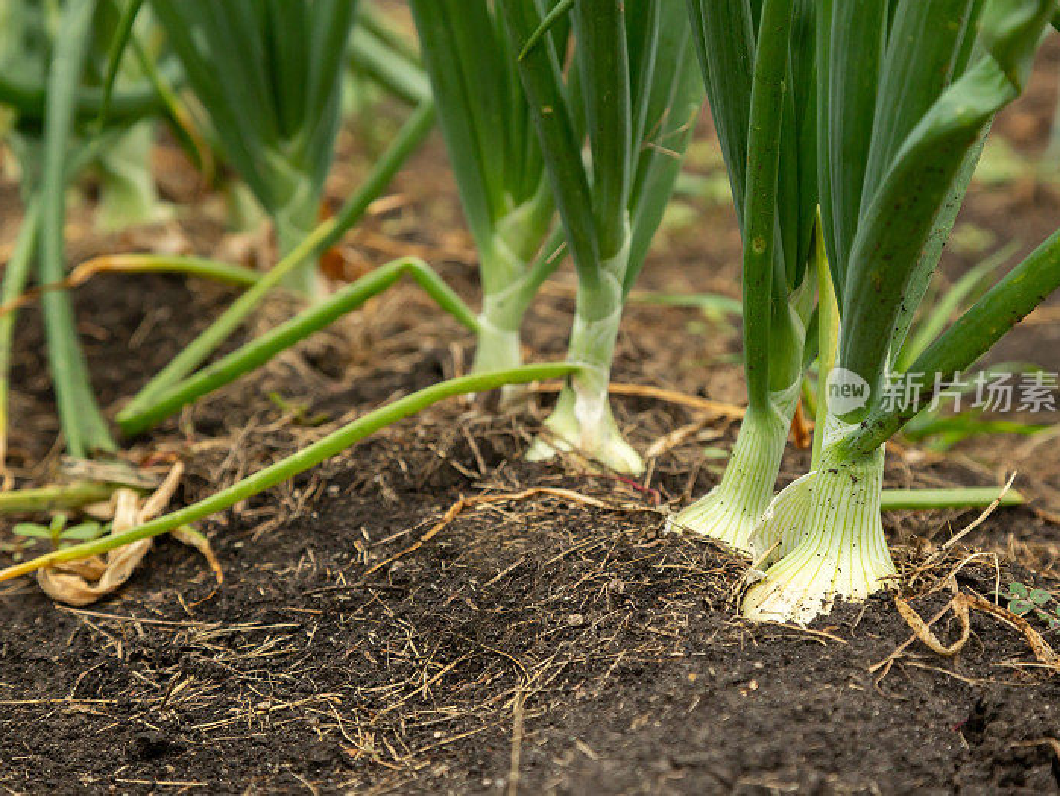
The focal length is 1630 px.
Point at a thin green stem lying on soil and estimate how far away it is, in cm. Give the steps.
Pixel: (296, 333)
Edge pixels: (117, 418), (436, 275)
Span in the image = sqrt((436 - 117)**2 + (418 - 275)**2) = 350 px
Physical span ~ 19.0 cm
Distance = focal length * physical span / span in the image = 1630 * 19.0 / 350 = 88.5 cm
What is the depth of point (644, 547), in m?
0.783
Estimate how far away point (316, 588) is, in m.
0.826
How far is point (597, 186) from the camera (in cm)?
82.6
